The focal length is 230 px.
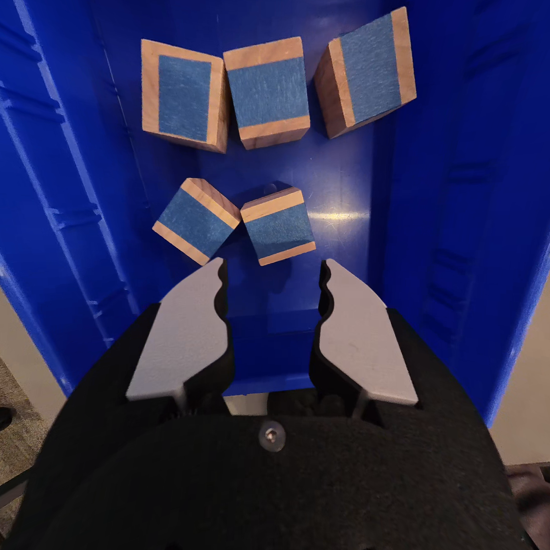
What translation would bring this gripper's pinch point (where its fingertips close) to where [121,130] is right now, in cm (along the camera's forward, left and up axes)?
(0.5, 9.8, 8.5)

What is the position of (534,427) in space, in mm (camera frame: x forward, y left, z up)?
(285, -320, -188)

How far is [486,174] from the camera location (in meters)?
0.10

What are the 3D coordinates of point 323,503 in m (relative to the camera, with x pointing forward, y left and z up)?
(0.041, -0.009, -0.040)

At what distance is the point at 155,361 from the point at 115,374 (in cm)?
1.0

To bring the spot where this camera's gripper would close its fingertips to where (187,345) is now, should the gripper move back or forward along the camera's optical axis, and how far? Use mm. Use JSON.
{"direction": "back", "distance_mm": 70}

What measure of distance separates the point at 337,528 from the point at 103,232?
156mm

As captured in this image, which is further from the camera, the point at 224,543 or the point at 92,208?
the point at 92,208

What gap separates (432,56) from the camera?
4.67 inches

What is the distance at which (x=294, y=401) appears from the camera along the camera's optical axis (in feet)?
0.76

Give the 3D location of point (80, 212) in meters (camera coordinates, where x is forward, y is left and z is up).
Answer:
(0.117, 0.098, 0.032)

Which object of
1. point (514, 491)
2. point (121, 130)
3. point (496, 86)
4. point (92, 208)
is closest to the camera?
point (496, 86)

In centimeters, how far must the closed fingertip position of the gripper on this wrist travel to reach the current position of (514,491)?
50.5

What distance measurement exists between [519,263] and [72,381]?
0.21 m

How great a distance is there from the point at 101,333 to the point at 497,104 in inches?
8.38

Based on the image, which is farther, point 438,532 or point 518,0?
point 518,0

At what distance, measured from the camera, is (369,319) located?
8.6cm

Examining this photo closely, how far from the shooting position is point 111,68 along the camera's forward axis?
0.14m

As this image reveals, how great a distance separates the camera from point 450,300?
13.3 cm

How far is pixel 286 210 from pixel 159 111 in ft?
0.28

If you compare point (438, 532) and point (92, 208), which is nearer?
point (438, 532)

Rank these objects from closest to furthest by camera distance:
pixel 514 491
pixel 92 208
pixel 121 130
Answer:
pixel 92 208 < pixel 121 130 < pixel 514 491

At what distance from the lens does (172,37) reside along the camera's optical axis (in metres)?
0.14

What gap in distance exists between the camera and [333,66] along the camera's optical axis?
115mm

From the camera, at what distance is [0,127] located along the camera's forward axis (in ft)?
0.29

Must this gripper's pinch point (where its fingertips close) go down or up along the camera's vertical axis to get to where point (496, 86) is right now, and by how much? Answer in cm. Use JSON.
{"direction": "up", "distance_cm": 6.8}

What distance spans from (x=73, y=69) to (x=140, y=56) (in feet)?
0.14
